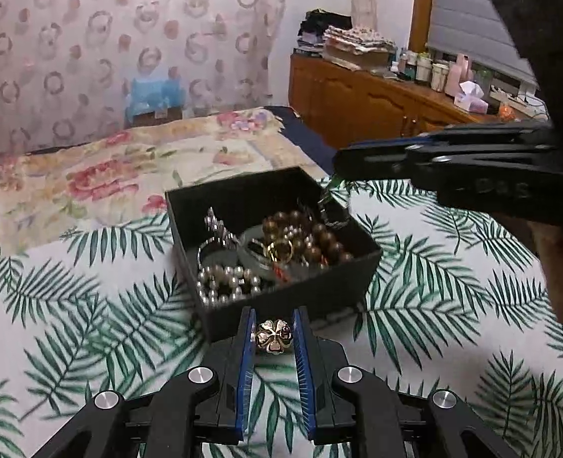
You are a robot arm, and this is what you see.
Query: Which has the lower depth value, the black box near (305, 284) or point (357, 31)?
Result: black box near (305, 284)
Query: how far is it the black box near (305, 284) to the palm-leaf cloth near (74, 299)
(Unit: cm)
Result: 19.3
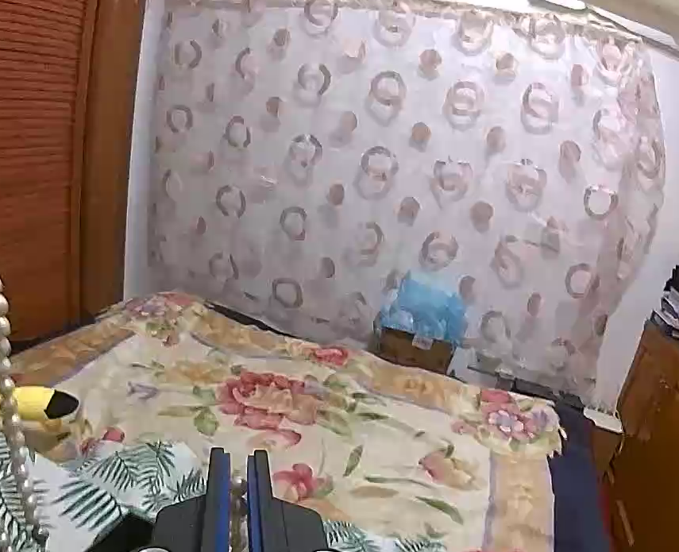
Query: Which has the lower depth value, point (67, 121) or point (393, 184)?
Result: point (67, 121)
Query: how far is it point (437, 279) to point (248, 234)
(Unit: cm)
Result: 87.1
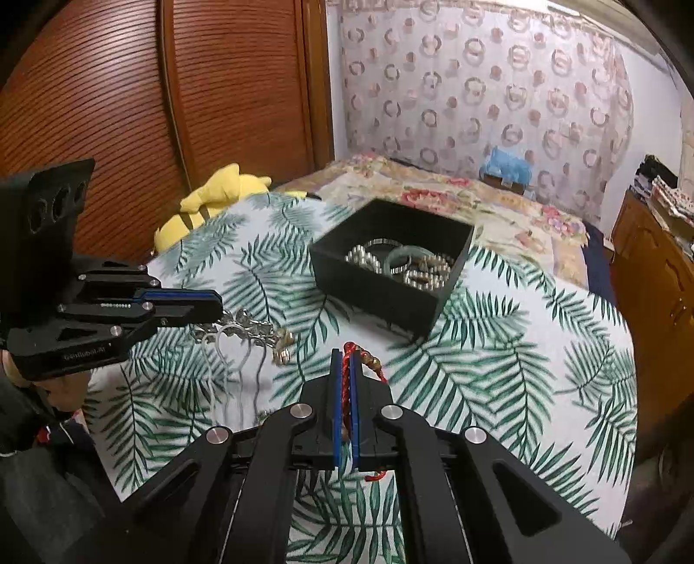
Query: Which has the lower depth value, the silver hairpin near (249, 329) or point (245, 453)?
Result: point (245, 453)
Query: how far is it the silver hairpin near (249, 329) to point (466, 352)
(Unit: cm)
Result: 18.3
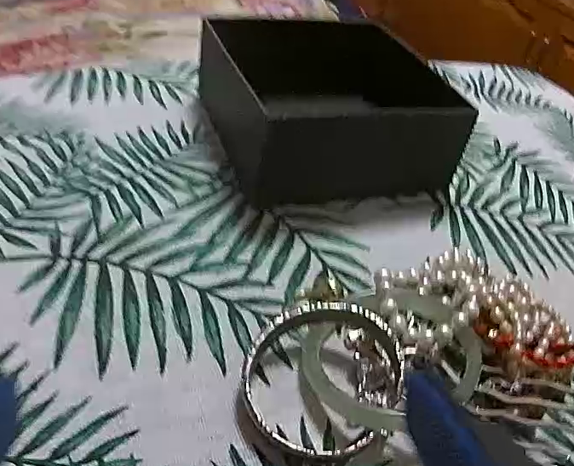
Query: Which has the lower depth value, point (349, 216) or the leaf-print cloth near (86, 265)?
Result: leaf-print cloth near (86, 265)
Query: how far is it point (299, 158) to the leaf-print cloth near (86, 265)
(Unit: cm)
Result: 11.2
